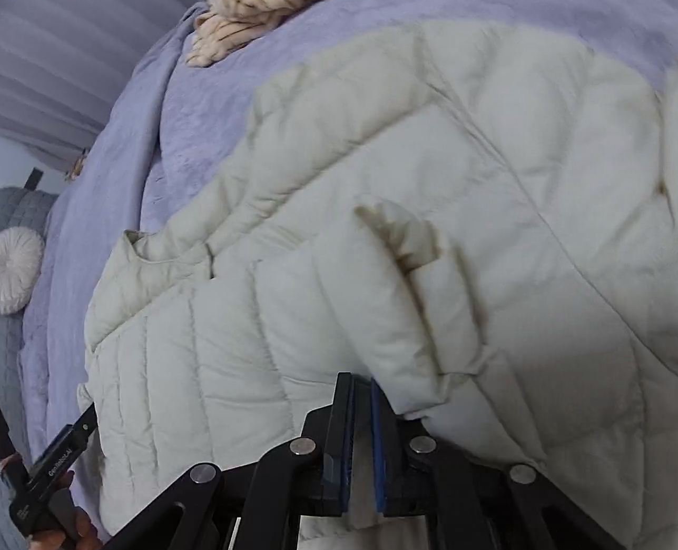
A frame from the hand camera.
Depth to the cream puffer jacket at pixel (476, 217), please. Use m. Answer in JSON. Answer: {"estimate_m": 0.096}
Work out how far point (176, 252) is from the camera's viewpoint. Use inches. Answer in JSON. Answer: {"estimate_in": 7.7}
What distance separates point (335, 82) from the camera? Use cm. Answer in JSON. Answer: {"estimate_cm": 13.1}
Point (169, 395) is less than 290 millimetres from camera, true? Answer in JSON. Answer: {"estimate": true}
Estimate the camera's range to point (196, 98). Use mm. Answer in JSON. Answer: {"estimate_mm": 322}
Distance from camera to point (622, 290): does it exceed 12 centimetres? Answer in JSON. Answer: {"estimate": false}
